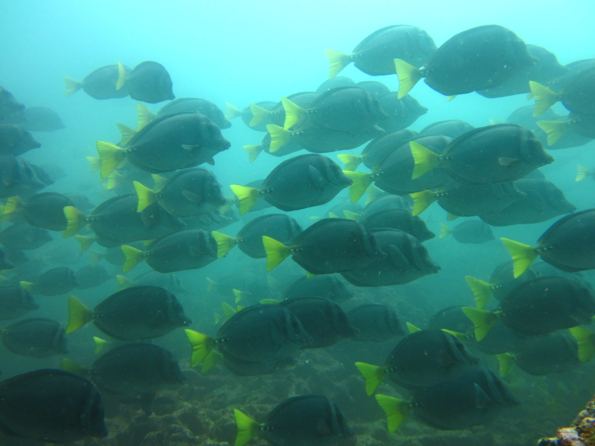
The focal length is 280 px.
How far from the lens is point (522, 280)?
14.5 ft

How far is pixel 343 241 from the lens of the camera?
111 inches

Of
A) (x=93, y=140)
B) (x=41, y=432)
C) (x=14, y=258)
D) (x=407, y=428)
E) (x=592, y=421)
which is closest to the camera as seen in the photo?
(x=592, y=421)

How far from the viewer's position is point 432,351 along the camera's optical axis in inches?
115

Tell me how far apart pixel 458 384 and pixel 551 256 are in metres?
1.64

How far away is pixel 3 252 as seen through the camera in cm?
554

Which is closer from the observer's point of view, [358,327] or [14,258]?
[358,327]

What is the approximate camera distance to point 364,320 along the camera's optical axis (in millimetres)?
3861

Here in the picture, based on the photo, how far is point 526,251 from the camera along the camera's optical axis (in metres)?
2.86

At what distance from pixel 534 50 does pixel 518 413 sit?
22.1 ft

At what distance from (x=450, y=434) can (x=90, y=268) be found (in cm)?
877

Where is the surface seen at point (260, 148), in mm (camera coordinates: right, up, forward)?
(-886, 1750, 6656)

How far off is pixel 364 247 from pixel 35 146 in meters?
6.85

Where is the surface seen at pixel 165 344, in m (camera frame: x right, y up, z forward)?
(-4.31, -3.97, 9.23)

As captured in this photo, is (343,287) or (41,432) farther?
(343,287)

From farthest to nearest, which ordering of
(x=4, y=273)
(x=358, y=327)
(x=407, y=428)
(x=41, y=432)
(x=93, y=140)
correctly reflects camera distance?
(x=93, y=140) > (x=4, y=273) > (x=407, y=428) > (x=358, y=327) > (x=41, y=432)

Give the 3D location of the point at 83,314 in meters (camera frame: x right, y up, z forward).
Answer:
(-2.61, -1.12, 3.44)

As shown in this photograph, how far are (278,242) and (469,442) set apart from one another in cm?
482

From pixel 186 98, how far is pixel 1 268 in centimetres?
490

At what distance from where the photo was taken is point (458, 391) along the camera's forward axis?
9.95 ft

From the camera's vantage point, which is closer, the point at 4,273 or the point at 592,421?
the point at 592,421

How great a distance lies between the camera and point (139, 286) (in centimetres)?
340

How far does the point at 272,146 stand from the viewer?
13.4 feet
